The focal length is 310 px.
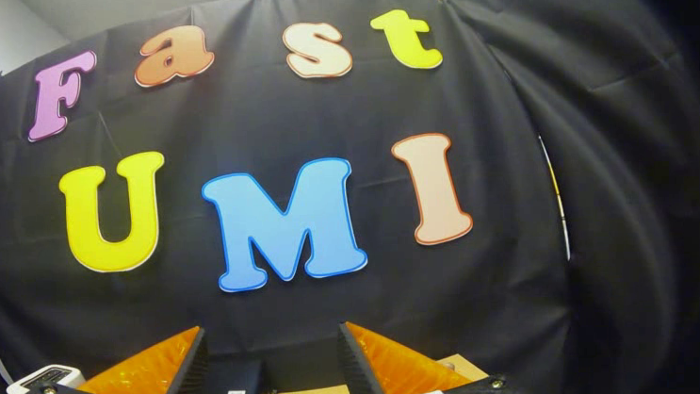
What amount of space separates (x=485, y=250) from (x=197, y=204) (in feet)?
2.38

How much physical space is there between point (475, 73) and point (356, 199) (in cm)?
57.2

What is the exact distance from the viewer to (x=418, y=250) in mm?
702

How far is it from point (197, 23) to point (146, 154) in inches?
19.56

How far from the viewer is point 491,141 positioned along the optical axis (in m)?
0.76

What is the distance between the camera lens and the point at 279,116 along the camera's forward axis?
2.190ft

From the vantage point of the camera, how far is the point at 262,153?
64.6 centimetres

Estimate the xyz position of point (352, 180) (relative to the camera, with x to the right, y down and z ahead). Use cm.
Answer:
(0.7, -4.2, 68.7)

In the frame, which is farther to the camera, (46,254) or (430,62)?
(430,62)

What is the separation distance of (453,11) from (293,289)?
111.3 cm

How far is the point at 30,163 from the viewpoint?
0.46 metres

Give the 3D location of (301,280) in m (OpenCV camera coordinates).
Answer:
(-0.102, 0.209, 0.636)

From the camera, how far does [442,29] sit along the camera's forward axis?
0.82 metres

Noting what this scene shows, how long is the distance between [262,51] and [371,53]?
29.7cm

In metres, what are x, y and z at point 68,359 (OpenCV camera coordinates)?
(-0.697, 0.509, 0.411)

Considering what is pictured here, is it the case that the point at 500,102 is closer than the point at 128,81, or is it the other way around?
the point at 128,81

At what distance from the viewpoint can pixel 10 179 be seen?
0.42 m

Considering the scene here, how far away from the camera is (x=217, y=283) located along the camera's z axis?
589 millimetres

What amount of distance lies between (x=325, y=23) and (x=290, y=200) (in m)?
0.60

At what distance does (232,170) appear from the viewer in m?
0.63

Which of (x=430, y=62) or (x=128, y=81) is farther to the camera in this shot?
(x=430, y=62)
